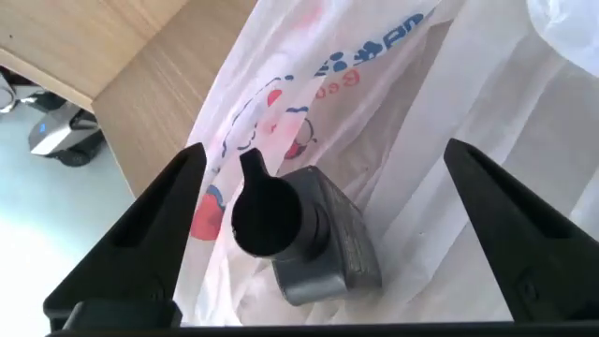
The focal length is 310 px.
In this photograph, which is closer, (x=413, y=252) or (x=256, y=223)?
(x=256, y=223)

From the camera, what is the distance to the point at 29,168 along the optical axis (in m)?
1.75

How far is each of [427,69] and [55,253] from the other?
1.75m

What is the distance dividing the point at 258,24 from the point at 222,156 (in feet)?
0.24

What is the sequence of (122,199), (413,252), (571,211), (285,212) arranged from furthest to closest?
(122,199)
(413,252)
(571,211)
(285,212)

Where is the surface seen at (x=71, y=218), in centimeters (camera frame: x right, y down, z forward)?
(-108.8, 24.1, 145.5)

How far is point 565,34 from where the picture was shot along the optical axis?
0.575 ft

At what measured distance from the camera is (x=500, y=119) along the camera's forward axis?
208mm

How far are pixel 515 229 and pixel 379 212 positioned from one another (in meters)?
0.14

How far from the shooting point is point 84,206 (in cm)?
145.6

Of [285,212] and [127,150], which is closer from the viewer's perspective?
[285,212]

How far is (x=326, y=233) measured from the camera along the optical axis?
13.3cm

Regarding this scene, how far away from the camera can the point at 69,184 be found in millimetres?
1557

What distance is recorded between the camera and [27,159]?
5.865ft

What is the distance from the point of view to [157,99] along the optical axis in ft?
1.21

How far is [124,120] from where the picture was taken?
1.248 feet

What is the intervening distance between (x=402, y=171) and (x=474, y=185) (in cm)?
12.2

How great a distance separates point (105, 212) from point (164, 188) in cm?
156.1

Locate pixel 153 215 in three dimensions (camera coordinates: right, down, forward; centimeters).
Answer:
(-4.1, 1.3, 8.6)

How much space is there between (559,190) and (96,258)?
21.1 centimetres

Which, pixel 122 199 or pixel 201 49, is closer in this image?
pixel 201 49

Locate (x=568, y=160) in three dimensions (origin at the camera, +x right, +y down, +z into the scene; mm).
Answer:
(149, -4, 168)

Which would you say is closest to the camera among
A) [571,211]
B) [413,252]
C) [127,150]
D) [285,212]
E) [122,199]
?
[285,212]
